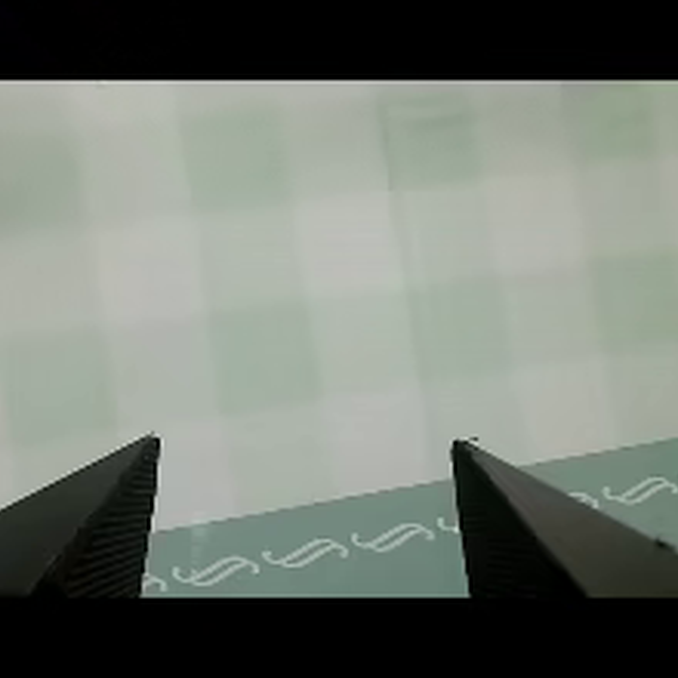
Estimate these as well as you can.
Please estimate how far the surface at column 220, row 155 lies from the surface at column 636, row 115.

172 mm

What's the z-distance of the surface at column 63, row 174 from the camera?

278 mm

what's the real distance the surface at column 485, row 201 to the surface at column 63, row 174

165 mm

Tell me the distance between the camera and the surface at column 189, row 121.

285 mm

Compute the depth of the surface at column 198, row 362 in camera coordinates.

280 mm

Guess how far the surface at column 636, row 115 is from the lens.

312 mm

